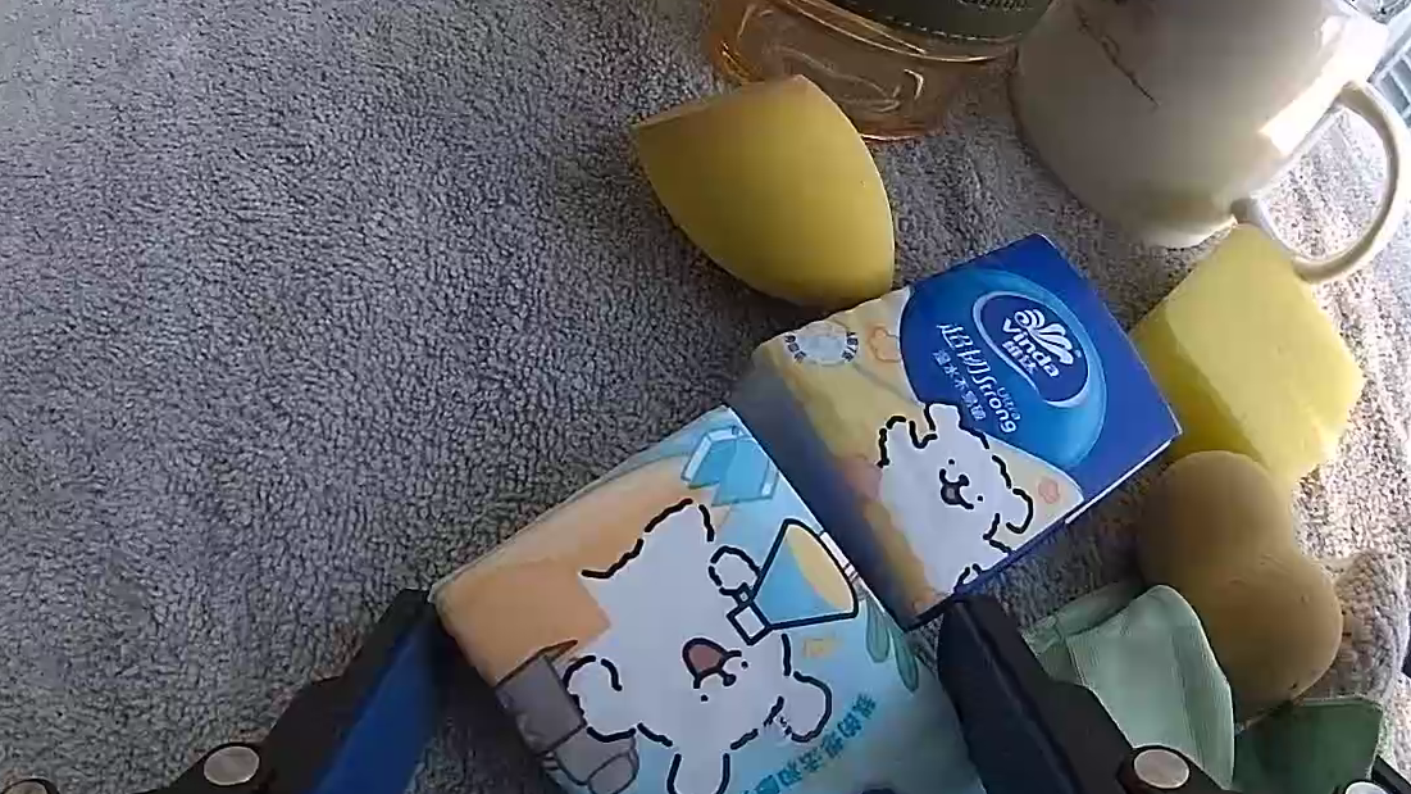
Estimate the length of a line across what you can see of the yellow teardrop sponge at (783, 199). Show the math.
Real span ≈ 3.9 cm
Edge pixels: (685, 238), (875, 163)
Span in the image = sqrt((875 - 685)^2 + (238 - 163)^2) = 204 px
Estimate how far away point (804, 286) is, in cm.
14.5
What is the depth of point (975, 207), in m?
0.186
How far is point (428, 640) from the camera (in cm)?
10.5
